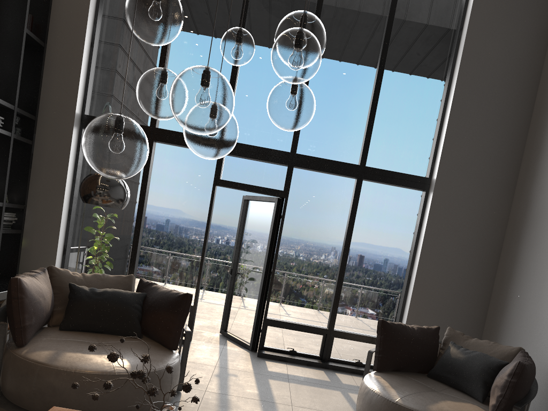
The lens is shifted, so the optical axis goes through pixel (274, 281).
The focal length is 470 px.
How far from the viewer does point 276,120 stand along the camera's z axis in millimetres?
2240

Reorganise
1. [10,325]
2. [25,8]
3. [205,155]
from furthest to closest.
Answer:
1. [25,8]
2. [10,325]
3. [205,155]

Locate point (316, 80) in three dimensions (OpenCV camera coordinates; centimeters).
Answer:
(52, -244, 567)

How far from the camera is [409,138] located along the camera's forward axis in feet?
18.9

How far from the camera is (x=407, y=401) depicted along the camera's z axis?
12.3ft

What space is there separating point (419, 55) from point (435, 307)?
10.0 ft

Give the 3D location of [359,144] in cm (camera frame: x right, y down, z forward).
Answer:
(105, -168, 575)

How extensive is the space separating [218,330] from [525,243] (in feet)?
13.4

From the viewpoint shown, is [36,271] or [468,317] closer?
[36,271]

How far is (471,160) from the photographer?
5.52 meters

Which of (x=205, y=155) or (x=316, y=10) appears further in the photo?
(x=316, y=10)

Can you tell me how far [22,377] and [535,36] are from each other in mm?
6257

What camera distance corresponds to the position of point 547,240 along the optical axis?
187 inches

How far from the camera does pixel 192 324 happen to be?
5.85 m

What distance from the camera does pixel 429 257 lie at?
563cm

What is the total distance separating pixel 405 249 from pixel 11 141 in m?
4.67

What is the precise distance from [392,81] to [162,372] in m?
4.41

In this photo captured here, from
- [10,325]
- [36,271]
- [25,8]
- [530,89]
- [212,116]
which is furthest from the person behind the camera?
[530,89]

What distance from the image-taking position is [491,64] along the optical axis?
5413 mm

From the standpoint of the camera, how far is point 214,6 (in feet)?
18.3

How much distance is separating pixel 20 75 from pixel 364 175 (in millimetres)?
3944

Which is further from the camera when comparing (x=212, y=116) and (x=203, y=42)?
(x=203, y=42)

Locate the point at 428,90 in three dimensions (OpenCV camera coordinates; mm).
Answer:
(1878, -2324, 5698)
